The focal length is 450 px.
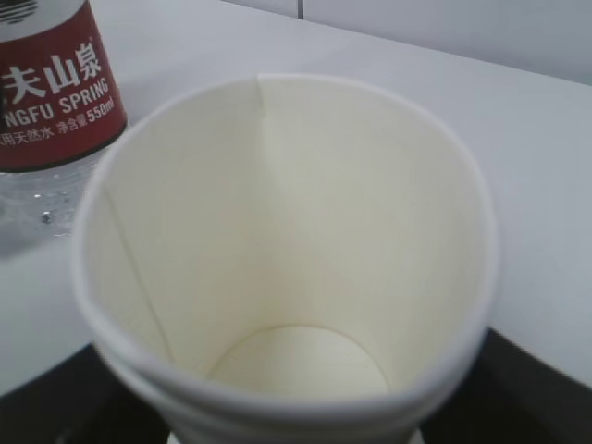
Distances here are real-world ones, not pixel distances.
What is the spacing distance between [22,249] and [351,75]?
22.7 cm

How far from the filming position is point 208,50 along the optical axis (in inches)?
14.89

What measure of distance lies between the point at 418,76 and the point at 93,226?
28.1 centimetres

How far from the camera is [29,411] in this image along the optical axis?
0.211 feet

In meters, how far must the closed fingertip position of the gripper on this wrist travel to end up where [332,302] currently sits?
0.014

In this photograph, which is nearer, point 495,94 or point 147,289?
point 147,289

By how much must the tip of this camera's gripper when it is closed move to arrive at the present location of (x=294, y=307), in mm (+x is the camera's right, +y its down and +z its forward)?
(0, 5, 14)

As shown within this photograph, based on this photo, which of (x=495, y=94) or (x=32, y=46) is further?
(x=495, y=94)

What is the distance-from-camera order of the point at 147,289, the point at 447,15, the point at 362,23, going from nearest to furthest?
the point at 147,289
the point at 447,15
the point at 362,23

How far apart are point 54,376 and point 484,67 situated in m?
0.317

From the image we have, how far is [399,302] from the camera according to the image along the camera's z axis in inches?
4.34

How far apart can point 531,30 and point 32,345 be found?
13.14 inches

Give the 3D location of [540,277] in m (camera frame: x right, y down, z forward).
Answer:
(0.088, 0.026, 0.165)

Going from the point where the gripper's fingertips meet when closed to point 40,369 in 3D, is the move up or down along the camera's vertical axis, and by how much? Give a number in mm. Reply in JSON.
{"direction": "down", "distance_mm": 29}

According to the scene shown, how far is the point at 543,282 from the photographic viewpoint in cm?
16.3

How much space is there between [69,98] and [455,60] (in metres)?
0.260

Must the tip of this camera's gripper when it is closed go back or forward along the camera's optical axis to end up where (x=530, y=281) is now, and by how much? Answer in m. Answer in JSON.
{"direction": "forward", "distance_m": 0.043}

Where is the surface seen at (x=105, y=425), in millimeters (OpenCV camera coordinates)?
(-27, 31, 64)

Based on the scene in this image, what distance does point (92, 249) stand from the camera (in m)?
0.069

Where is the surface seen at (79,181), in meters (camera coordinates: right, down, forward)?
(-0.090, -0.010, 0.189)

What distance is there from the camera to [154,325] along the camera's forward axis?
9.2 cm

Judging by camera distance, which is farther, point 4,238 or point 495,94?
point 495,94

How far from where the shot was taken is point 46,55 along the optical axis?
16.1cm

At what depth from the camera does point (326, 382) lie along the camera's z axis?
0.421ft

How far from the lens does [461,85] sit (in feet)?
0.965

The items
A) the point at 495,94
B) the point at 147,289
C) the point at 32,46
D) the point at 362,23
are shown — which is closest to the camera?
the point at 147,289

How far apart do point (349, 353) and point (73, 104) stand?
0.135 metres
